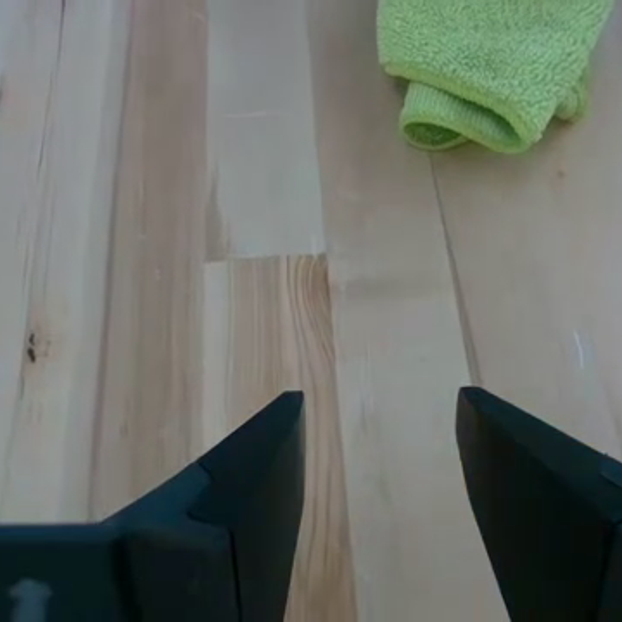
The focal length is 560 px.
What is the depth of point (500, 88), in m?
0.192
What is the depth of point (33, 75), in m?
0.237
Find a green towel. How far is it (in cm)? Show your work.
Position in the image: (488, 54)
Edges: (398, 76), (584, 76)
Apparent size = 584 - 398 = 186 px
Actual size ≈ 6.7 cm
Distance from the camera = focal length × actual size / apparent size = 560 × 6.7 / 186 = 20.2 cm
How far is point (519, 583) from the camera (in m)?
0.080
